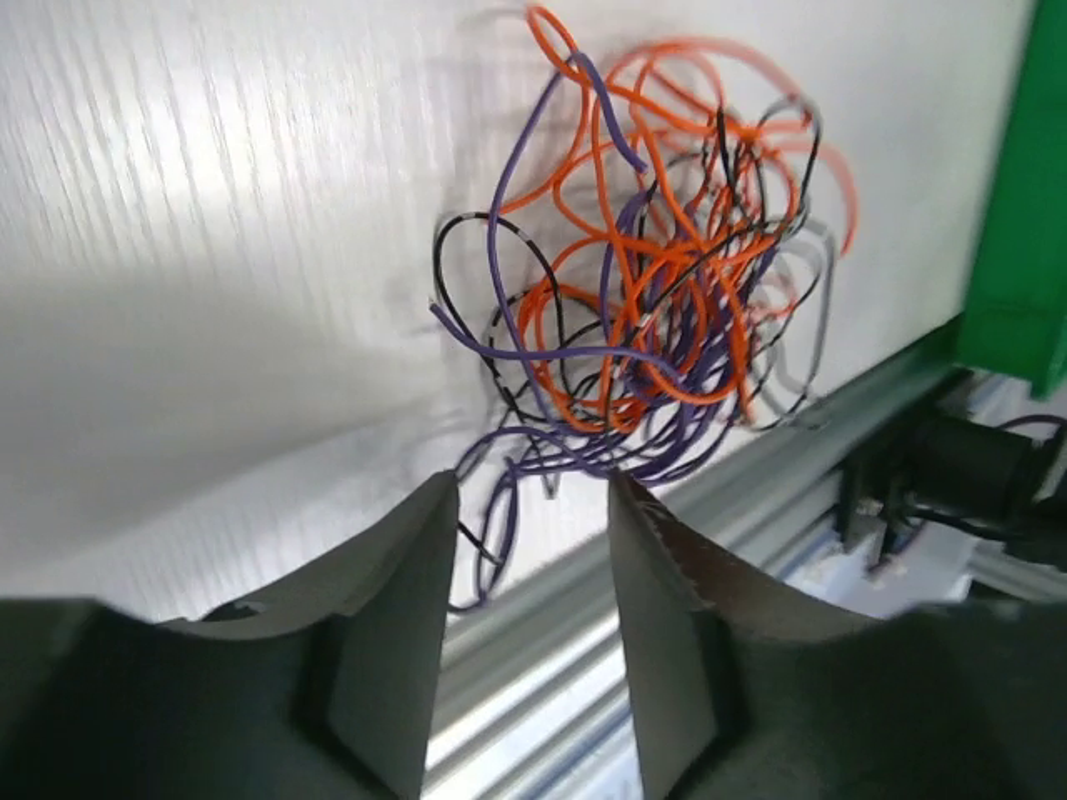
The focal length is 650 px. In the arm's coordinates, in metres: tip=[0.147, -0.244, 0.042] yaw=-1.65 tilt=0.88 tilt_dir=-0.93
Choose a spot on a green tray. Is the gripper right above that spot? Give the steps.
Green tray: at (1012, 332)
Going straight down, the gripper lands at: (423, 453)
Gap right in the image ≈ 0.442 m
Gap up in the image ≈ -0.021 m (measured in the arm's xy plane; from this camera angle, the point appears above the landing spot)
Image right, in the arm's axes = (cos(yaw), sin(yaw)) = (cos(-1.65), sin(-1.65)) = (-0.079, -0.997)
Image up, in the arm's axes = (-sin(yaw), cos(yaw)) = (0.997, -0.079)
Move = gap right · image right + gap up · image up = 0.442 · (-0.079, -0.997) + (-0.021) · (0.997, -0.079) = (-0.056, -0.439) m
Target = tip + move = (0.147, -0.244) + (-0.056, -0.439) = (0.091, -0.683) m
Length of the move = √((-0.056)² + (-0.439)²) = 0.443 m
Lined up (within 0.02 m)? 0.443 ≥ 0.02, so no
